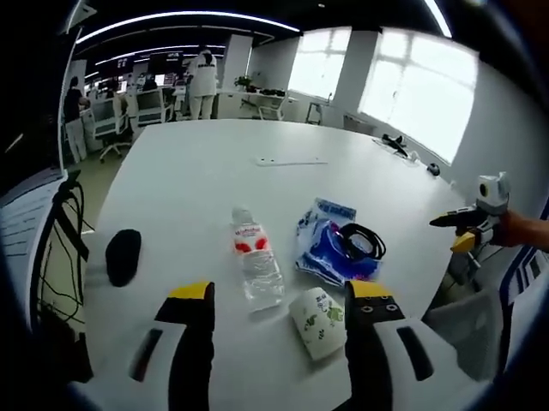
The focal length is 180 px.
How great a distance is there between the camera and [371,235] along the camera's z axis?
0.352 m

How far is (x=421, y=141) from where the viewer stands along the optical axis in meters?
1.810

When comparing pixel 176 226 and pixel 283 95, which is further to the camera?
pixel 283 95

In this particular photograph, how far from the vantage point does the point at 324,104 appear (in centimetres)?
314.4

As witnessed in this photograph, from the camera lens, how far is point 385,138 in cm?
158.3

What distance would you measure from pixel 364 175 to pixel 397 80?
2.517m

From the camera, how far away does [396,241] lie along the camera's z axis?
377 mm

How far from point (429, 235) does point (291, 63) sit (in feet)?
16.400

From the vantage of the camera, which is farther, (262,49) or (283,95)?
(262,49)

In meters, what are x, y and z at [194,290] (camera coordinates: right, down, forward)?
(-0.051, 0.051, 0.089)

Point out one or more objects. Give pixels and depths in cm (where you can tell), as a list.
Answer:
- water bottle (256, 261)
- paper cup (317, 321): 16.6 cm
- black mouse (123, 256)
- blue packet (329, 244): 28.5 cm
- white table (196, 171): 44.6 cm
- black cable coil (360, 242)

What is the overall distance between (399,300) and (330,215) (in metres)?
0.238

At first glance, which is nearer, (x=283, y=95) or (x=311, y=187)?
(x=311, y=187)

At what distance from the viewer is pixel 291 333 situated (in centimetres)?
19.2

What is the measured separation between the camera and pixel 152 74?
1.795m

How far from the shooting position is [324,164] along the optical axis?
2.099 feet

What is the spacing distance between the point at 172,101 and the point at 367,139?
293.1 centimetres

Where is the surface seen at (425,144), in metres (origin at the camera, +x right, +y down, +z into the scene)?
(1.973, -0.812, 1.760)
